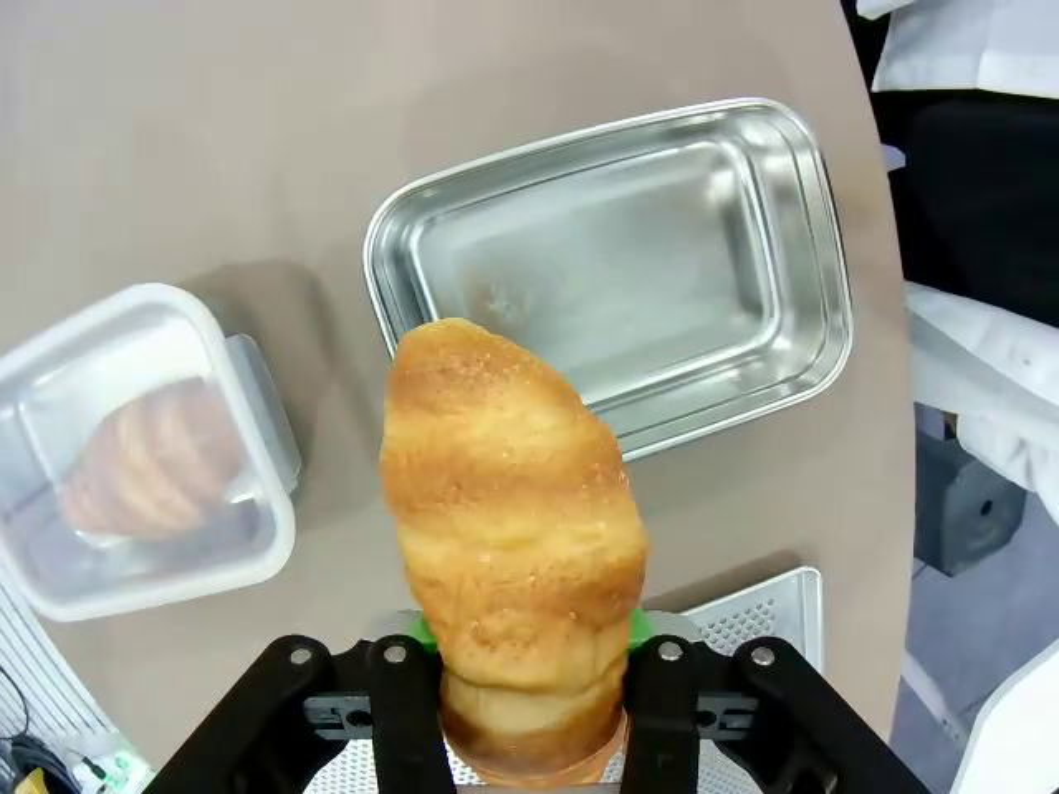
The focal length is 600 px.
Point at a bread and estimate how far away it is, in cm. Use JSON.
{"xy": [513, 530], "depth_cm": 9.6}
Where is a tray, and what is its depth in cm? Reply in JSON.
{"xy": [761, 604], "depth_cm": 33.8}
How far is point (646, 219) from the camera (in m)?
0.260
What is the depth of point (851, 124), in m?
0.254
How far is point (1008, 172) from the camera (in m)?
0.242
